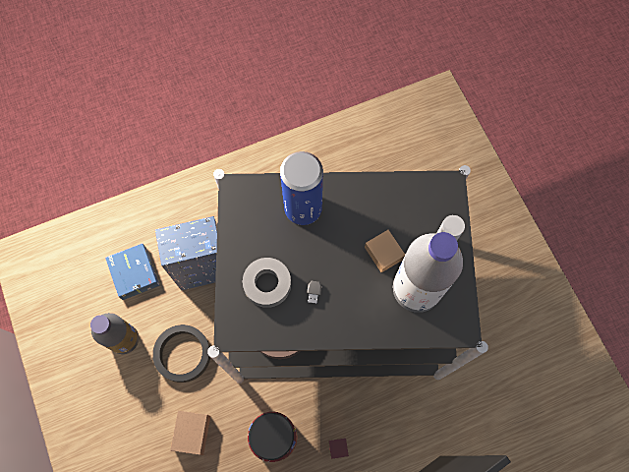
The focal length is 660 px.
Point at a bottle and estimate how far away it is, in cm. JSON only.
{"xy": [114, 333], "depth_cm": 109.4}
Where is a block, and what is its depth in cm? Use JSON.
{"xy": [384, 251], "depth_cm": 89.6}
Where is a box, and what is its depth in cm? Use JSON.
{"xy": [190, 433], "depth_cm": 111.8}
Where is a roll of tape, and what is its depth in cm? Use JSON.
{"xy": [260, 269], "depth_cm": 88.9}
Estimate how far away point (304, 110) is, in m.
2.05
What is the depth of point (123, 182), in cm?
197.1
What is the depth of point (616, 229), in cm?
192.8
